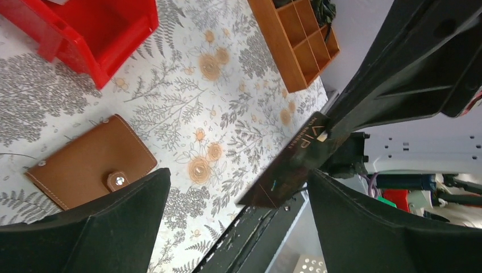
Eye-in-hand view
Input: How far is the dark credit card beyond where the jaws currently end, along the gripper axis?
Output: The axial distance from the jaws to the dark credit card is 0.8 cm.
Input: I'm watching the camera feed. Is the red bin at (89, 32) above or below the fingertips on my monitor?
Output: In the photo, the red bin at (89, 32) is above the fingertips.
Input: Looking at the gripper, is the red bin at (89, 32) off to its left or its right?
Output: The lateral correction needed for the red bin is to the left.
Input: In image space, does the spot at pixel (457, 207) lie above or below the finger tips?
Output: In the 2D image, the spot at pixel (457, 207) is below the finger tips.
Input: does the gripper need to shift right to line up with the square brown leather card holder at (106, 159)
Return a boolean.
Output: False
